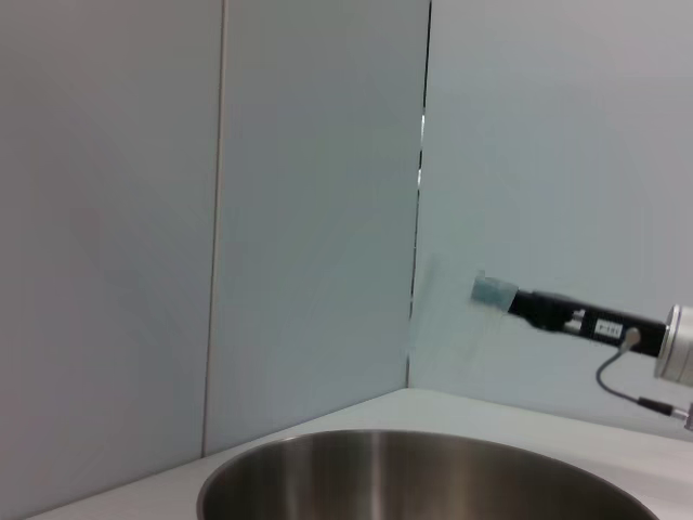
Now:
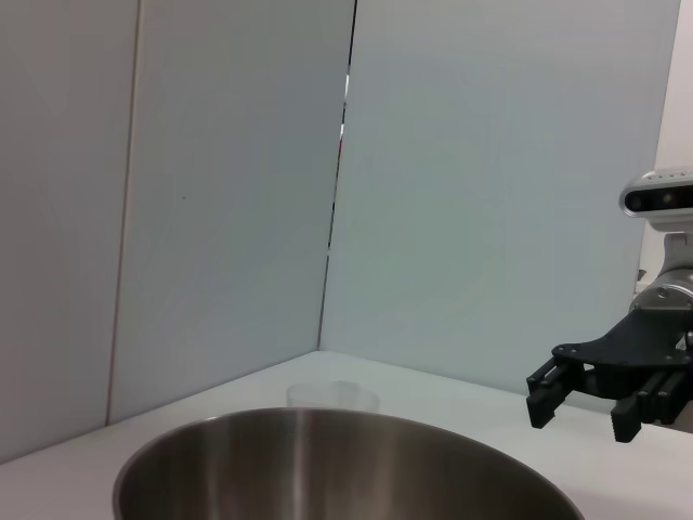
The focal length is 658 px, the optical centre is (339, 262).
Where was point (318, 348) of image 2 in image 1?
[407, 385]
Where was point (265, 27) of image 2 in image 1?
[338, 78]
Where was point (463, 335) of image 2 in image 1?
[554, 368]
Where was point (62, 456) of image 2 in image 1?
[160, 484]
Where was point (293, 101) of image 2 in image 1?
[368, 145]
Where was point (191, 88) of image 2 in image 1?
[270, 138]
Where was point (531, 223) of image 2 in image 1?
[617, 249]
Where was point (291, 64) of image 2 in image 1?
[365, 110]
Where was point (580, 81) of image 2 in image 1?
[658, 103]
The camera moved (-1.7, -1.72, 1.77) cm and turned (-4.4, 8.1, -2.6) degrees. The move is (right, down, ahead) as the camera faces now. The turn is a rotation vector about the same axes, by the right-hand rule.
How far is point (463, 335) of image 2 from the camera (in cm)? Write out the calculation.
Same point in image 1: (554, 368)
Lens distortion: small
With the camera's turn undone = (554, 368) rotated by (4.4, -8.1, 2.6) degrees = (450, 321)
Shift in y = 321 - 335 = -14 px
Pixels from centre = 321 - 262 = 59 px
Depth = (focal length * move down - pixels from centre * move ahead) / shift = (658 * (-1.72) - 59 * 1.77) / (-14) = (-1131.76 - 104.43) / (-14) = -1236.19 / (-14) = 88.3 cm
